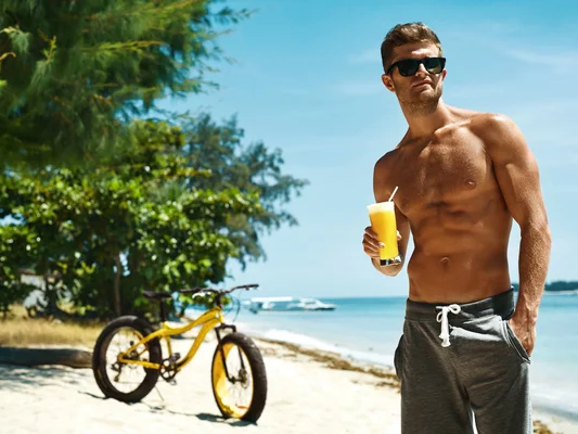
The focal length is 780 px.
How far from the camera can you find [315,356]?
1711cm

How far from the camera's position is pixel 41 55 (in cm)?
925

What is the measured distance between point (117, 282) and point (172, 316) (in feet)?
29.2

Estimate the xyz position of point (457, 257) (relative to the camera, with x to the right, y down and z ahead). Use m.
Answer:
(0.64, 0.16, 2.97)

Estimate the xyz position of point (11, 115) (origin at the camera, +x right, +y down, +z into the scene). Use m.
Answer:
(-3.66, -1.34, 10.23)

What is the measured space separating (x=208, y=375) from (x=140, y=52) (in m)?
4.56

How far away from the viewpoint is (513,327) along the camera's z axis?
2796 millimetres

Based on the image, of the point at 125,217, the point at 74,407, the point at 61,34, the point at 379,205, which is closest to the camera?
the point at 379,205

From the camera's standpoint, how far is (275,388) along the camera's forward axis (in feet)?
33.5

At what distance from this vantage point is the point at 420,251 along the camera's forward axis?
3.11 m

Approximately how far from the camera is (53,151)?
33.6 ft

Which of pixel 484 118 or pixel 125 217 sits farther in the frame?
pixel 125 217

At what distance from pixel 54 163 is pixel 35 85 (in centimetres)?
181

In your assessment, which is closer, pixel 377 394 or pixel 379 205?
pixel 379 205

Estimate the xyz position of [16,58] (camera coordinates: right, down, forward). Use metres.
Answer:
(-3.18, -1.86, 9.05)

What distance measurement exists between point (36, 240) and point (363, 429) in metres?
9.99

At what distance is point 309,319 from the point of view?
55974 millimetres

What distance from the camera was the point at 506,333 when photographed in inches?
110

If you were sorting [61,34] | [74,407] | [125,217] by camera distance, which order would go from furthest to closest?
1. [125,217]
2. [61,34]
3. [74,407]

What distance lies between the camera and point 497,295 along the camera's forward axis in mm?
2917

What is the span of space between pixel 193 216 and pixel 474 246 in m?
14.7

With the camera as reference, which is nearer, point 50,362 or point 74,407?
point 74,407

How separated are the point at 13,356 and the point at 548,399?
27.3 ft
